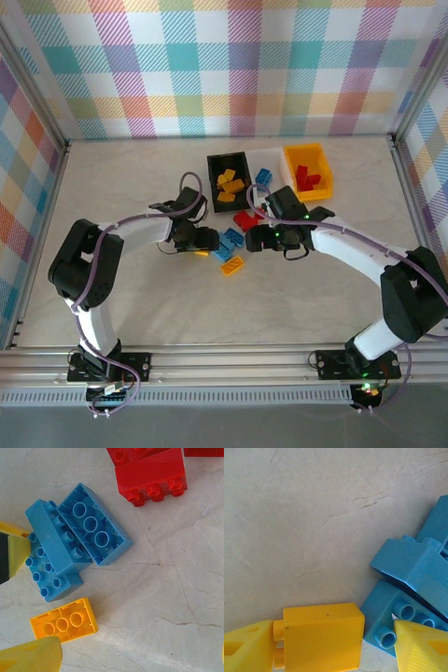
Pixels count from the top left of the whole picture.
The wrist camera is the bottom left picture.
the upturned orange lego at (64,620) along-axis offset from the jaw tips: 7.4 cm
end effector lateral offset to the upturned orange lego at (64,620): 6.9 cm to the left
